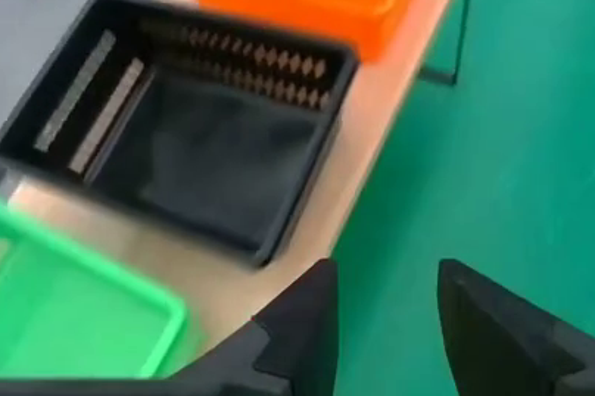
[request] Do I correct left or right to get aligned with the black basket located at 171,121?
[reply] Left.
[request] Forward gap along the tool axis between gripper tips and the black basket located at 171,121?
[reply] 0.194 m.
